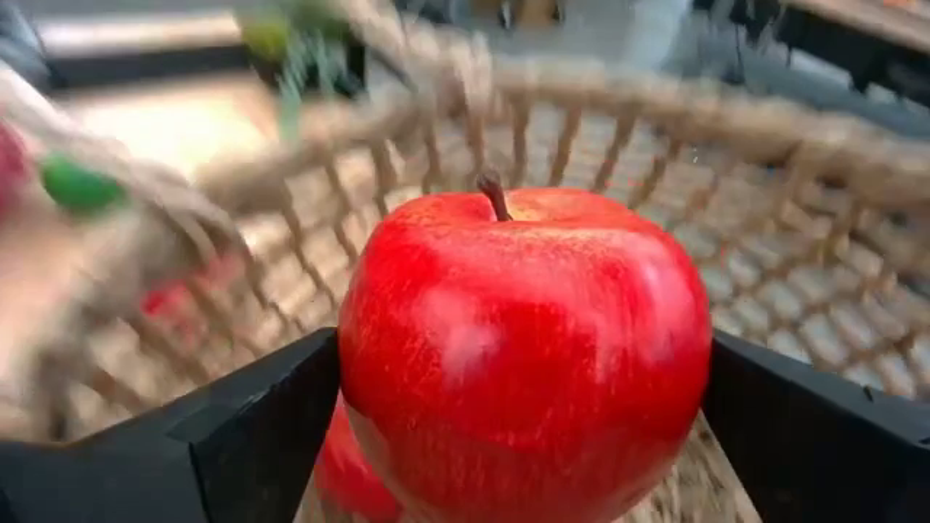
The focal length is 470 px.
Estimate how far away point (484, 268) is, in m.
0.078
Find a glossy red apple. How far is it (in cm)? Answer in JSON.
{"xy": [526, 356], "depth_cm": 7.2}
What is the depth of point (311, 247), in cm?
24.7
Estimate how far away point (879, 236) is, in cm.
16.1
